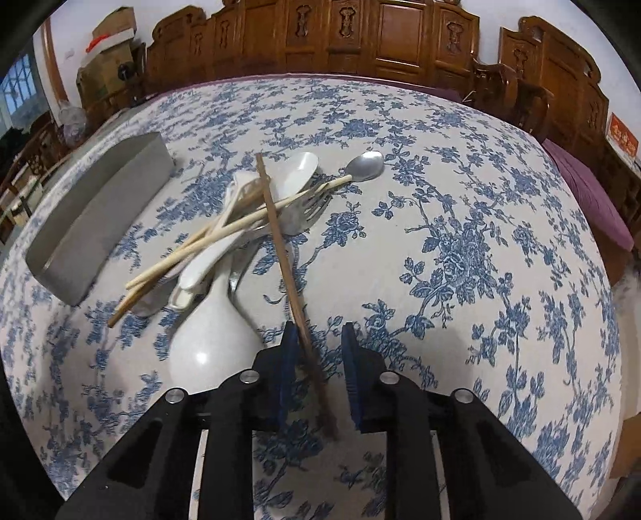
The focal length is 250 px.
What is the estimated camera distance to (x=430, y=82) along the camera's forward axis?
0.754m

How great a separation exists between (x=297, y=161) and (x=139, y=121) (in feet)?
1.969

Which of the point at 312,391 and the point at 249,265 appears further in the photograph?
the point at 249,265

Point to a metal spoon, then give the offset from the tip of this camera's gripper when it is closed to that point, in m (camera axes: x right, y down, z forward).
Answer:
[366, 166], offset (0.040, -0.127, 0.072)

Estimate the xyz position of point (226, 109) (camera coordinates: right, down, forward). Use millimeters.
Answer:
(-165, -287, 352)

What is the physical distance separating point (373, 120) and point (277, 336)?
302 millimetres

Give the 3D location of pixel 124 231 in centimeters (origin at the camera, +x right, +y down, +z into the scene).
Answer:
(-19.5, -3.9, 19.0)

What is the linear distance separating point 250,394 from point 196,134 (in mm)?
373

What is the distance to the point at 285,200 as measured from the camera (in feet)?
0.565

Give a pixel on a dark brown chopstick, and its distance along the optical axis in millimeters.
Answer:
(280,239), 154 millimeters

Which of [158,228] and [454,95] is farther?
[454,95]

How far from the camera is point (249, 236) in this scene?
162 millimetres

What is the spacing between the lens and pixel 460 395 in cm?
6.4

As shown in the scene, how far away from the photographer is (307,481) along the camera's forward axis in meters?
0.090

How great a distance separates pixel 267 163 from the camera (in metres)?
0.230

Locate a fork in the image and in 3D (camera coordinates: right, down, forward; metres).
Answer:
(308,208), at (-0.008, -0.048, 0.188)

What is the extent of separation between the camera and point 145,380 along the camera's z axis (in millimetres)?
118

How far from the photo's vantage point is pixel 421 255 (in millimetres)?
162

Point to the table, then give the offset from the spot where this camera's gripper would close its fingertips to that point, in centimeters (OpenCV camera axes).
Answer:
[480, 239], offset (13.1, -6.1, 4.0)

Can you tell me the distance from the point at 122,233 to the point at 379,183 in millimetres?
255

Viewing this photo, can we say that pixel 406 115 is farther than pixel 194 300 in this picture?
Yes
